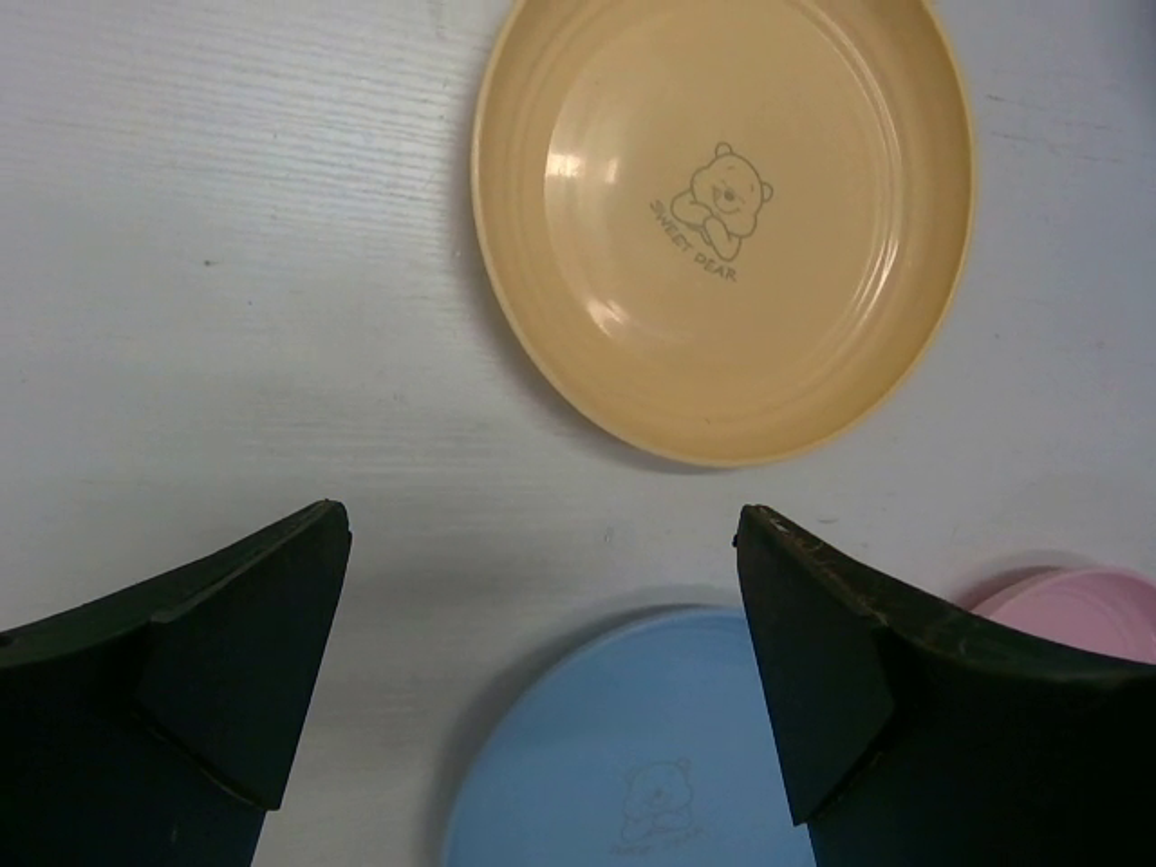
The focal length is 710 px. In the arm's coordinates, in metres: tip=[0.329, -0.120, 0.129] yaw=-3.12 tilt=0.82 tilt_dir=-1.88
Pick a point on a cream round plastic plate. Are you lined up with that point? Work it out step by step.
Cream round plastic plate: at (725, 185)
Going straight down, the gripper lands at: (450, 450)
Error right in the picture ≈ 0.104 m
Error up in the picture ≈ 0.098 m
Picture right, in the arm's axes = (cos(yaw), sin(yaw)) = (cos(-3.12), sin(-3.12)) = (-1.000, -0.022)
Picture up, in the arm's axes = (-sin(yaw), cos(yaw)) = (0.022, -1.000)
Move = error right × picture right + error up × picture up = 0.104 × (-1.000, -0.022) + 0.098 × (0.022, -1.000) = (-0.102, -0.100) m
Target = tip + move = (0.329, -0.120) + (-0.102, -0.100) = (0.227, -0.220) m
Distance to move = √((-0.102)² + (-0.100)²) = 0.143 m
Lined up (within 0.02 m)? 0.143 ≥ 0.02, so no
